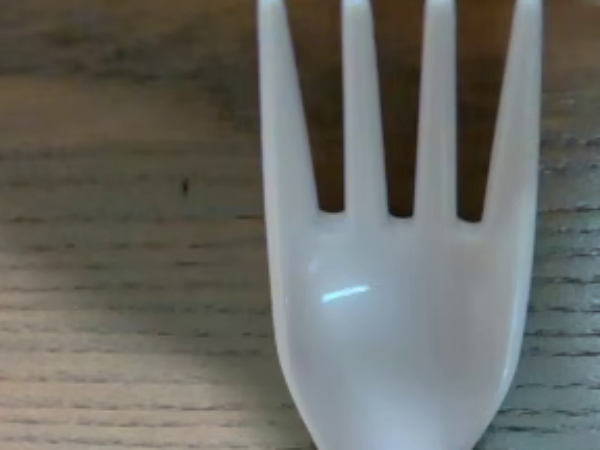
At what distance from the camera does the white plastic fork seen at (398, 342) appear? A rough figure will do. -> 73mm
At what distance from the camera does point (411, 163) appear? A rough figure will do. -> 64mm
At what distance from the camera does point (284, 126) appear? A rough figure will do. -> 63mm
